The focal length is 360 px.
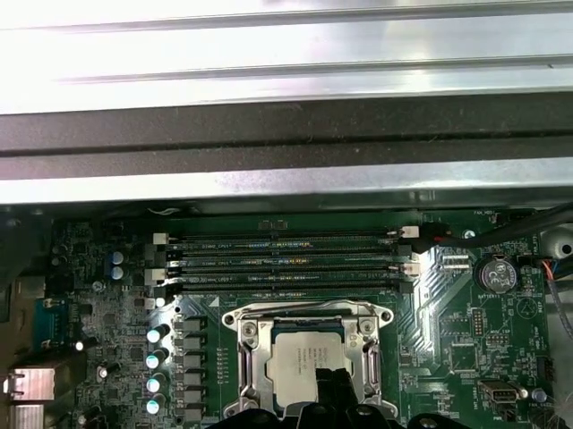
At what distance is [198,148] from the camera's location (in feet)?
0.232

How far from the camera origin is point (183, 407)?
0.692ft

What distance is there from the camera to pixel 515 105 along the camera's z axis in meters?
0.068

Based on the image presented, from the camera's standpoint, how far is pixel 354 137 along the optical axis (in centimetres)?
6.9

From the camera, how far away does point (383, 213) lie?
0.214 m

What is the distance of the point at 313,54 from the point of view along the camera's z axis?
0.245m

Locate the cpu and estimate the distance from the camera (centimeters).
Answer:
(303, 365), 20.4 centimeters

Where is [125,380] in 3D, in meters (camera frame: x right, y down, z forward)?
(-0.098, 0.099, 0.214)

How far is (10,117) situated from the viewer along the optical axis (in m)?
0.071

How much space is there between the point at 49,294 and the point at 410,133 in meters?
0.214

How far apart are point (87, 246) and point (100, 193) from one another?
0.577ft

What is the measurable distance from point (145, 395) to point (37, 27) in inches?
10.41

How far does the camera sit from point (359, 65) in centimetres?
24.3

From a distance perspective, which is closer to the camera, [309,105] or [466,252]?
[309,105]

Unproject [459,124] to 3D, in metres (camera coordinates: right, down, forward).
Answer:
(0.033, -0.018, 0.068)

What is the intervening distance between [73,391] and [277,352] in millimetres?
127

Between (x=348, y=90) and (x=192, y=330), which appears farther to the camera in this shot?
(x=348, y=90)

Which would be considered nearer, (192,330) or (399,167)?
(399,167)
